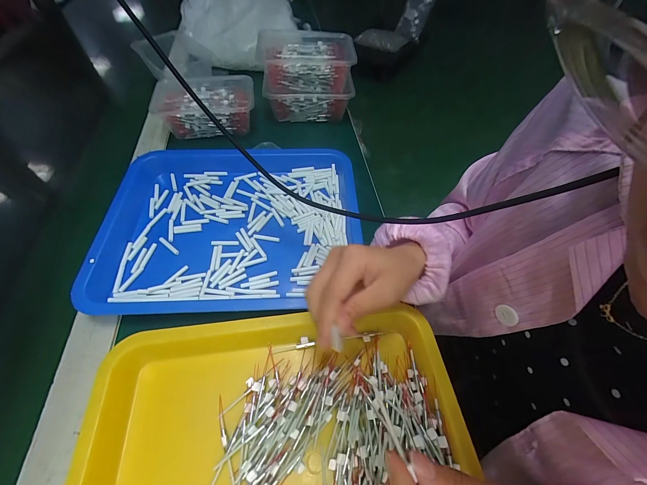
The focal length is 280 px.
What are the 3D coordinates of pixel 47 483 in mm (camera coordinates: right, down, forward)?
(-242, 211, 248)

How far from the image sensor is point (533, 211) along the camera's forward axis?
0.226 m

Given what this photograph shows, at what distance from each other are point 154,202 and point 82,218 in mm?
628

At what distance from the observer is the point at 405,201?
149.3 cm

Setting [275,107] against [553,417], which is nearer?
[553,417]

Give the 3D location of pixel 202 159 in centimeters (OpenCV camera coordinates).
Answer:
(-19.0, -13.0, 44.3)

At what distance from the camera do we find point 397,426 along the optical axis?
26.2cm

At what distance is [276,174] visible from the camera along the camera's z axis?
1.500 feet

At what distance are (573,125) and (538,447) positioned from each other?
25.6 cm

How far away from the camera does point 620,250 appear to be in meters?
0.169

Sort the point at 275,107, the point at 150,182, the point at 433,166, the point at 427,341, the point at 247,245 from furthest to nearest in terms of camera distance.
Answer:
the point at 433,166 → the point at 275,107 → the point at 150,182 → the point at 247,245 → the point at 427,341

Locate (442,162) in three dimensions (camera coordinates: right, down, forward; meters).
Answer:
(0.719, -0.483, 1.701)

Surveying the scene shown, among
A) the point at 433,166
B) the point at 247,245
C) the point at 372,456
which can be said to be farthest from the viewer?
the point at 433,166

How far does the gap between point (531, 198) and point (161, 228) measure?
1.377 ft

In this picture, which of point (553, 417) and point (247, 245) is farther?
point (247, 245)

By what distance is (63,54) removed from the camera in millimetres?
655

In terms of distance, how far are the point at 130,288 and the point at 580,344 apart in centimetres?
44.5

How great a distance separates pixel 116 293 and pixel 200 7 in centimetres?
63.9

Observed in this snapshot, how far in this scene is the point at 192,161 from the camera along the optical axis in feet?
1.457

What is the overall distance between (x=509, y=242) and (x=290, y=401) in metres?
0.251

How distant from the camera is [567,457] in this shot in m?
0.211

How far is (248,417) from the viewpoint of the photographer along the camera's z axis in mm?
267

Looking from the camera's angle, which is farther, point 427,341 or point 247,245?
point 247,245
